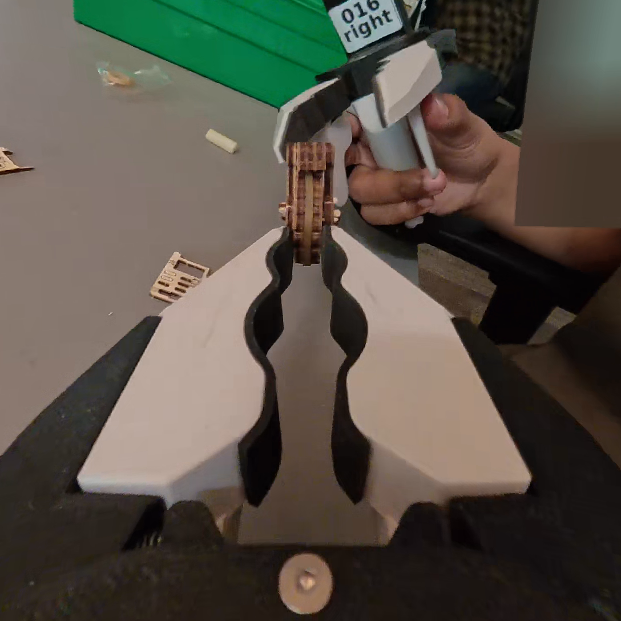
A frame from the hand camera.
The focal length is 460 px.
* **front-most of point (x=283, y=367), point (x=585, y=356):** Point (x=283, y=367).
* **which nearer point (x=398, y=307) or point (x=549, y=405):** Point (x=549, y=405).
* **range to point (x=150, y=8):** 41.0 cm.
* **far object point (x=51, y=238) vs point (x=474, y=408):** Point (x=51, y=238).
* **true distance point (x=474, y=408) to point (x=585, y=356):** 24.0 cm.
